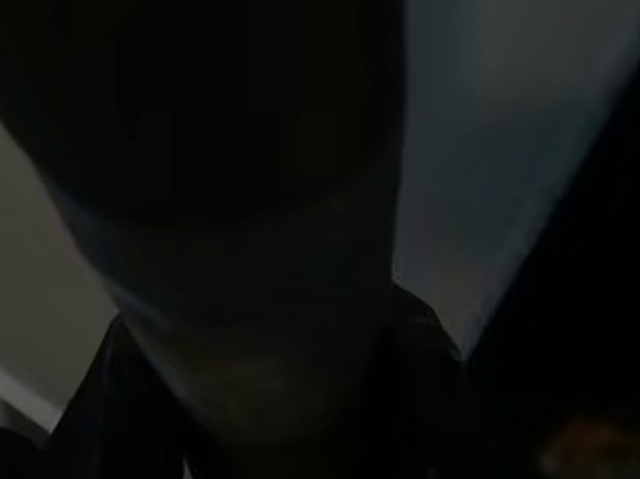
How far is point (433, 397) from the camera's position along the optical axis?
2.82 inches

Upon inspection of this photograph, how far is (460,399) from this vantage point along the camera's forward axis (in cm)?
7.2

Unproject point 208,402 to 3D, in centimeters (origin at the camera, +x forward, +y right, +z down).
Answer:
(7.3, -0.9, 1.3)

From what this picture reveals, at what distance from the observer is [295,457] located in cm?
7.8

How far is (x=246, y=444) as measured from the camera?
0.247 feet

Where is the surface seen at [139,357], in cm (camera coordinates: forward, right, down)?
(7.3, -1.5, 1.0)

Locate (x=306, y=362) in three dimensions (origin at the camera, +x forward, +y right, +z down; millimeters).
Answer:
(73, -1, 10)

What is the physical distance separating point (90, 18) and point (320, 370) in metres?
0.033

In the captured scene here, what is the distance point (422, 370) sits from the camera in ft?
0.241

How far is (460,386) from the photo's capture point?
0.074 metres

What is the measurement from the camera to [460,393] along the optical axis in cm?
7.3

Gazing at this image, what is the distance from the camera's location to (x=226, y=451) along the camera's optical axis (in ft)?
0.249

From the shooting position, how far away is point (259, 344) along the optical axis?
69 millimetres
